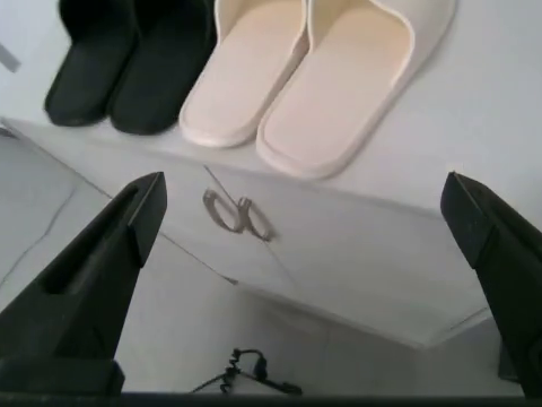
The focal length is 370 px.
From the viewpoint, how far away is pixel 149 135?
1.189ft

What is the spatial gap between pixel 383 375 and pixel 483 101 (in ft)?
2.81

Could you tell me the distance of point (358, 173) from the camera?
1.017ft

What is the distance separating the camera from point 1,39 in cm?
91.6

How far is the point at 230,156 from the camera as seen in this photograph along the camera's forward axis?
0.34 metres

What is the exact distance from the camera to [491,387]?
0.89 metres

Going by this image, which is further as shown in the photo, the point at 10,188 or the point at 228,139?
the point at 10,188

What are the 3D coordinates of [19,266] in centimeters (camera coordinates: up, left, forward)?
(-23.0, 92.1, 136.4)

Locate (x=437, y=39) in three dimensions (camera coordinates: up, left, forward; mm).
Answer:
(156, -159, 342)

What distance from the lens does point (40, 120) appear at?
407mm

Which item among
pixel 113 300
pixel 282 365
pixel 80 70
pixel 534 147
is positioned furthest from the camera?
pixel 282 365

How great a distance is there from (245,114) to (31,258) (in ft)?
4.47

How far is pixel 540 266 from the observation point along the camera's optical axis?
84mm

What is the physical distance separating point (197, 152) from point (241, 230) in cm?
18.3

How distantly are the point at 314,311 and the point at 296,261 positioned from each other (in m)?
0.54

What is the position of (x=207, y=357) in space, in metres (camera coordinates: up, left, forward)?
(-0.457, 0.188, 1.091)

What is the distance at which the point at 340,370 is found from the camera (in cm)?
99.5

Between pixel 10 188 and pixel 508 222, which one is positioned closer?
pixel 508 222

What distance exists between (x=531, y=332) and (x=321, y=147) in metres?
0.25

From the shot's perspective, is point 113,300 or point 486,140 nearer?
point 113,300

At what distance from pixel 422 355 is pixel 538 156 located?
0.83 metres

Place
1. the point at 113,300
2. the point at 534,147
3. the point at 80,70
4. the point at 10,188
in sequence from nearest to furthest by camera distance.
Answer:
1. the point at 113,300
2. the point at 534,147
3. the point at 80,70
4. the point at 10,188

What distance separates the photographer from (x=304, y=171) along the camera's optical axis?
319 millimetres
